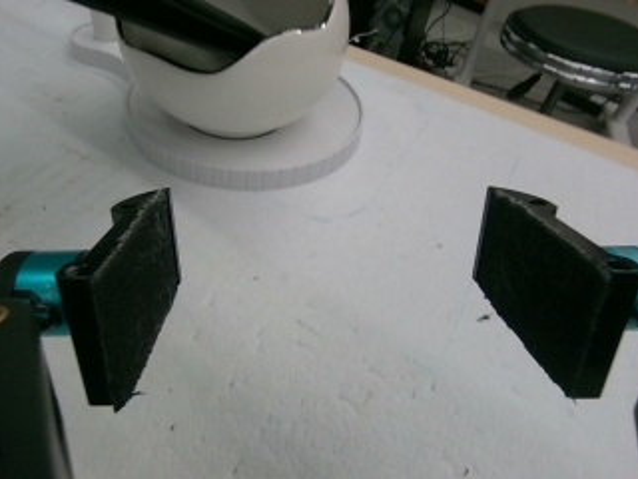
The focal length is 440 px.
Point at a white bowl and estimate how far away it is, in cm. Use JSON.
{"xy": [238, 102], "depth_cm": 23.0}
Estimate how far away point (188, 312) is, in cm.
20.1
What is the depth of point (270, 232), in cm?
24.1
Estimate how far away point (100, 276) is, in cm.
7.4
